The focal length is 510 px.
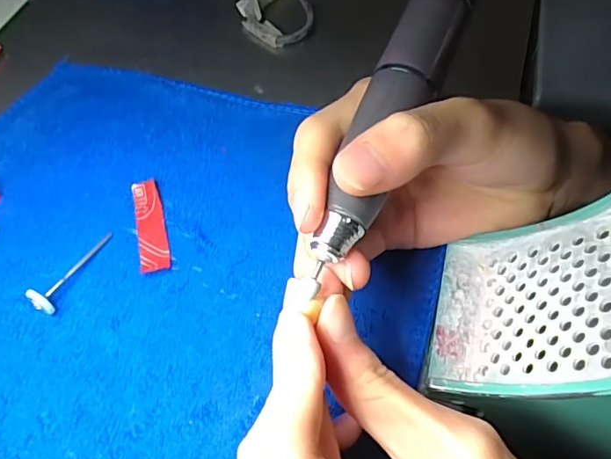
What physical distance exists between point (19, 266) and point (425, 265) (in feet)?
0.660

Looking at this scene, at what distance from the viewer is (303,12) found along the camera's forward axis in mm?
338

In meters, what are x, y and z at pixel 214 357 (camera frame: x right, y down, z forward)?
(-0.040, 0.056, 0.227)

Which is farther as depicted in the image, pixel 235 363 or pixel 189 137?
pixel 189 137

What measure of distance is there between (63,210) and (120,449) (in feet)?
0.426

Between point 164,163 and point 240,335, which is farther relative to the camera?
point 164,163

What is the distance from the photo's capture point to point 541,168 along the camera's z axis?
0.665ft

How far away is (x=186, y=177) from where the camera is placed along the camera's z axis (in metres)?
0.279

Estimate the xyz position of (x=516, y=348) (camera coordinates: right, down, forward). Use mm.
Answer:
(83, 47, 199)

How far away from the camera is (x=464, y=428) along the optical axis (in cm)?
15.3

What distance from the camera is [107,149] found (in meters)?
0.294

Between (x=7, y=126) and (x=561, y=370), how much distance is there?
0.322m

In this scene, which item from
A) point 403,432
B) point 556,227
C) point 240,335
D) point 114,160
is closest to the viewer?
point 403,432

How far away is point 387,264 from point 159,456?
5.01 inches

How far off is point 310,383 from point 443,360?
0.094 m

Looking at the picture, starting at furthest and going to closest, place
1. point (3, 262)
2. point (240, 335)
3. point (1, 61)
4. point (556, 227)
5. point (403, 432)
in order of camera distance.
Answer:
1. point (1, 61)
2. point (3, 262)
3. point (240, 335)
4. point (556, 227)
5. point (403, 432)

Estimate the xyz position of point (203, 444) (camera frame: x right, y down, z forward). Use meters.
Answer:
(-0.041, 0.087, 0.210)

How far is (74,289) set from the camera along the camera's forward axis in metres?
0.249

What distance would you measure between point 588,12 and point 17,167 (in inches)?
15.59

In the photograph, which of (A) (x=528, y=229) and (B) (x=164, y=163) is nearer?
(A) (x=528, y=229)

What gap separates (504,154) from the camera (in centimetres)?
19.0

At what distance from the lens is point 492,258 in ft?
0.761

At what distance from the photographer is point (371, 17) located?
1.146ft
